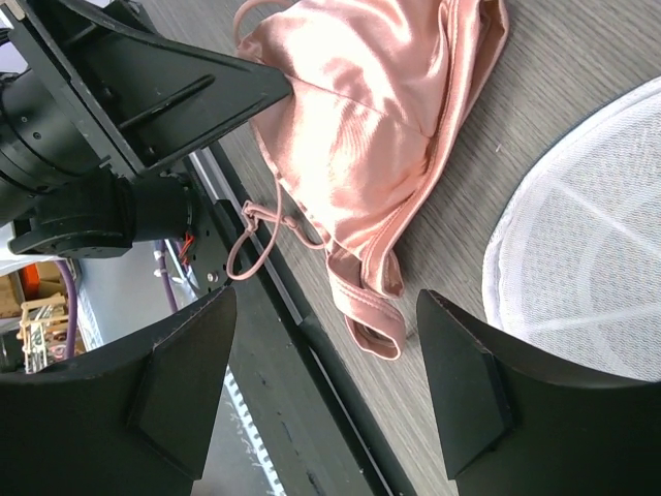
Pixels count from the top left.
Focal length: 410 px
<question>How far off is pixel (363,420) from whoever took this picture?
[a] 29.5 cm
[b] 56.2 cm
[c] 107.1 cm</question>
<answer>[a]</answer>
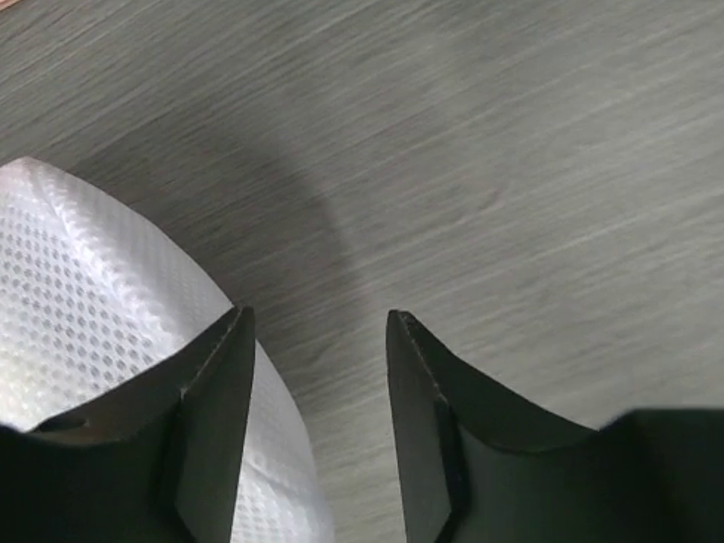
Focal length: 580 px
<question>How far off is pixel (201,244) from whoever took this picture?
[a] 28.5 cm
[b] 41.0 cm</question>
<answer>[a]</answer>
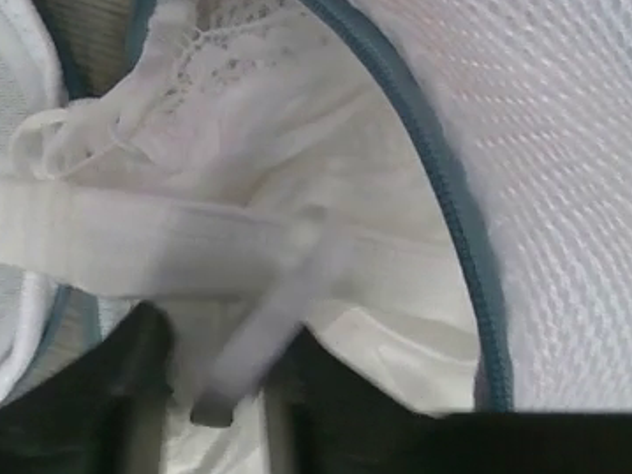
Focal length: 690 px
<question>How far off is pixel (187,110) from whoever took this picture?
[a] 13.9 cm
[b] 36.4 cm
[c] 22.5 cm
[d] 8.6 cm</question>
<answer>[a]</answer>
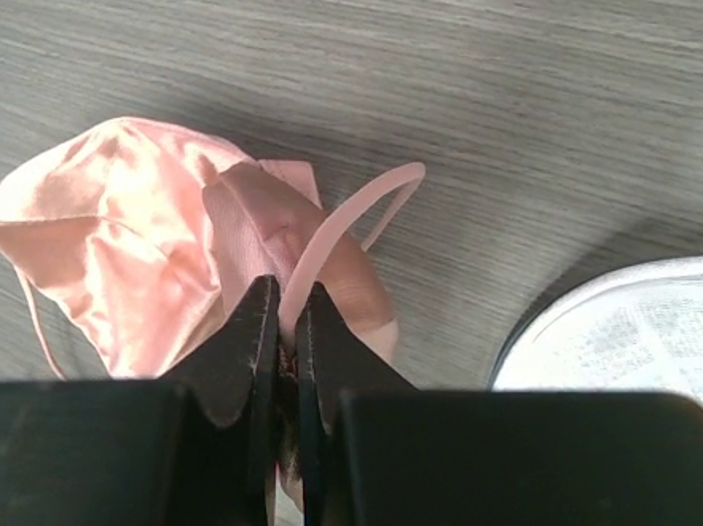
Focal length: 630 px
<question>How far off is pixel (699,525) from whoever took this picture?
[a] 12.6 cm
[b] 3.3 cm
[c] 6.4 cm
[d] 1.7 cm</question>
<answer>[b]</answer>
